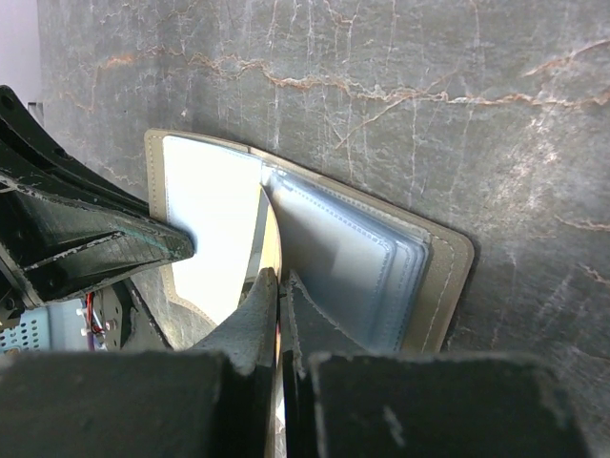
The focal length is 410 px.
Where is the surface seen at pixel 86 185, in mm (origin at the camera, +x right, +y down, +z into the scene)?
(-111, -22, 202)

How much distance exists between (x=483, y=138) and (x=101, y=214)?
166 mm

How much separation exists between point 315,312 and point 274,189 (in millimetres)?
71

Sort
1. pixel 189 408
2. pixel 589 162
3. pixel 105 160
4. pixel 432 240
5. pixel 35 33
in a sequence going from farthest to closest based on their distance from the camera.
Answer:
1. pixel 35 33
2. pixel 105 160
3. pixel 432 240
4. pixel 589 162
5. pixel 189 408

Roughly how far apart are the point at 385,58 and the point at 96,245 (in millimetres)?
161

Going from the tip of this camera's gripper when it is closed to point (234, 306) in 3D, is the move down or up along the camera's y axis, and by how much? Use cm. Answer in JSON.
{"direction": "down", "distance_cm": 2.1}

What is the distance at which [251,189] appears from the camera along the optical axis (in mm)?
172

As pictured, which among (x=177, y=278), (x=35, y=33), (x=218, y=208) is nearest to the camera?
(x=218, y=208)

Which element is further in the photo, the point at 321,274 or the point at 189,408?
the point at 321,274

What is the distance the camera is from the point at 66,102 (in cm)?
40.2

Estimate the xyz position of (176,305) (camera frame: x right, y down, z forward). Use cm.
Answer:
(-8.5, 5.1, 26.7)

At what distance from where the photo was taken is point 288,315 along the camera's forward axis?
3.94 inches

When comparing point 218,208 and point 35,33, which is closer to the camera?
point 218,208

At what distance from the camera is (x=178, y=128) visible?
0.226 m

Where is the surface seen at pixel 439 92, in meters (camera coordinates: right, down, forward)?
(0.036, -0.036, 0.111)

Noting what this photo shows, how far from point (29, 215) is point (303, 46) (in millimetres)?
151

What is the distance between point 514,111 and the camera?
0.098 meters

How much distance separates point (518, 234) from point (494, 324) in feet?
0.082

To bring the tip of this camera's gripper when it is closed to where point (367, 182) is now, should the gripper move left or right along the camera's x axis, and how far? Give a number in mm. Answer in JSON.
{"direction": "right", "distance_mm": 29}

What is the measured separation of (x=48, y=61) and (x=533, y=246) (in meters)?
0.513

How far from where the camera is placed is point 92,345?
444 mm

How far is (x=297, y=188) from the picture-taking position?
15.0cm

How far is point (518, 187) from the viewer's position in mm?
100

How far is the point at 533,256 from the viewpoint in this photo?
0.100 m

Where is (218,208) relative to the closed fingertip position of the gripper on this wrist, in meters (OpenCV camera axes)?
(-0.031, -0.027, 0.041)

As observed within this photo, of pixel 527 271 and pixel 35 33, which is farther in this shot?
pixel 35 33

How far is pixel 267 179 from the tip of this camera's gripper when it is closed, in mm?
40
